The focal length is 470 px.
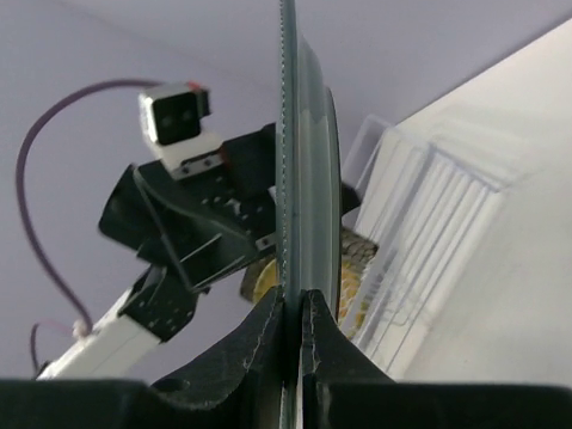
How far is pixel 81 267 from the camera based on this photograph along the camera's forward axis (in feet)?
3.126

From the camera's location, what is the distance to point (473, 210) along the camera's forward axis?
0.582 meters

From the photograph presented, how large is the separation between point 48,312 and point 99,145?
34.8 cm

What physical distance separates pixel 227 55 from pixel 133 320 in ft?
2.174

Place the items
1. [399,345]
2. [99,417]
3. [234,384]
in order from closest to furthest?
[99,417], [234,384], [399,345]

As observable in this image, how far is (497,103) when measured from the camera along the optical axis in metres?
0.623

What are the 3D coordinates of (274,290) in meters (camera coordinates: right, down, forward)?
(-0.003, 0.022, 0.136)

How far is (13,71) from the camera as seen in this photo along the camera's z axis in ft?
3.149

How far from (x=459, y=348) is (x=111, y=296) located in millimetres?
706

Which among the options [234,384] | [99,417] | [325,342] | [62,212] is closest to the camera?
[99,417]

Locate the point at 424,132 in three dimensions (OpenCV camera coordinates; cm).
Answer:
(24.7, -14.6, 83.0)

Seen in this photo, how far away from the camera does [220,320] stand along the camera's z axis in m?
0.986

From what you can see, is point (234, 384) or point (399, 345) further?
point (399, 345)

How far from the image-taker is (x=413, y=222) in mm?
732

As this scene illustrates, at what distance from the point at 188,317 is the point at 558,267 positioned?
35.3 cm

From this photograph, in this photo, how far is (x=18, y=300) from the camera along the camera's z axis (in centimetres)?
93.1

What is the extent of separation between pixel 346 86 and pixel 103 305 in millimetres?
651

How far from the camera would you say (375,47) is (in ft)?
2.470

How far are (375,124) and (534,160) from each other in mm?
565

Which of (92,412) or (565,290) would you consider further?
(565,290)

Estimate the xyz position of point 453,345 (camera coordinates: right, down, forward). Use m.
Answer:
(0.191, 0.150, 0.519)

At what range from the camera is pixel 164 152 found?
381 mm
